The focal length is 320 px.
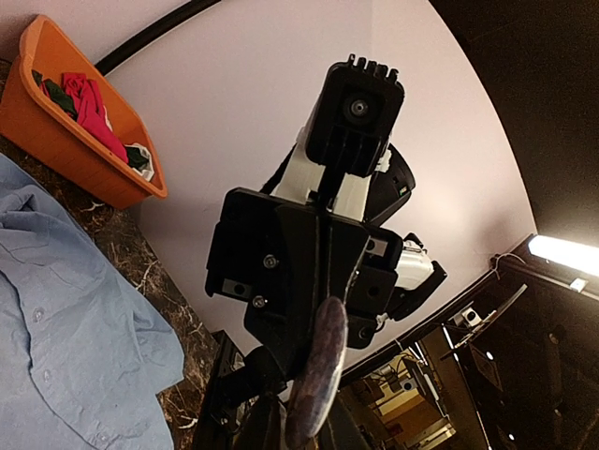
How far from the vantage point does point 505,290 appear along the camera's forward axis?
74.4 cm

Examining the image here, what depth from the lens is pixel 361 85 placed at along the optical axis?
0.422 ft

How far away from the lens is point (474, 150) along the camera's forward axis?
0.746 metres

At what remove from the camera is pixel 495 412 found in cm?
390.6

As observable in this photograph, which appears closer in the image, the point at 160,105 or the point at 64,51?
the point at 64,51

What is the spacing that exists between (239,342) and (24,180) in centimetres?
62.5

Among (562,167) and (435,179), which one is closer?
(435,179)

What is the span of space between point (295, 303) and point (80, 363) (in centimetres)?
29.3

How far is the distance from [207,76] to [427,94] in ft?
1.801

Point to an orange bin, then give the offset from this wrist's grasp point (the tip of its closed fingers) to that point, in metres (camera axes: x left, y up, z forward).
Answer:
[84,169], offset (0.330, 0.145, 0.339)

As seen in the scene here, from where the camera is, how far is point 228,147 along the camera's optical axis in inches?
28.30

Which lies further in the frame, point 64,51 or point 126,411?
point 64,51

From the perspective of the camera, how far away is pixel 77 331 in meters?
0.264

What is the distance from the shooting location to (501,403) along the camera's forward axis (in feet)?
12.488

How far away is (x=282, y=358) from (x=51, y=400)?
27.1cm

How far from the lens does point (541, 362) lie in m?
2.932

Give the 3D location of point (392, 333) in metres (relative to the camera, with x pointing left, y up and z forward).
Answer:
(-0.272, -0.286, 0.801)

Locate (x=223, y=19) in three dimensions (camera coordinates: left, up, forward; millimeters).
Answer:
(170, 517, 677)
